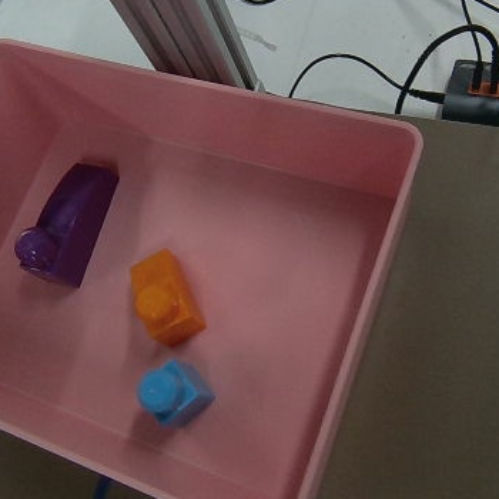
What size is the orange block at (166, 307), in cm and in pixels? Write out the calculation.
Physical span ≈ 6.4 cm
Edge pixels: (145, 260), (181, 341)
Span in the image = √((181 − 145)² + (341 − 260)²) = 89 px
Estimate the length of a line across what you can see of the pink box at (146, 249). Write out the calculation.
Physical span ≈ 23.9 cm
Edge pixels: (57, 452), (218, 86)
Span in the image = √((218 − 57)² + (452 − 86)²) = 400 px
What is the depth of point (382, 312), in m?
0.453
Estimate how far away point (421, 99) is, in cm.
60.9
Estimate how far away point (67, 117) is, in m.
0.561
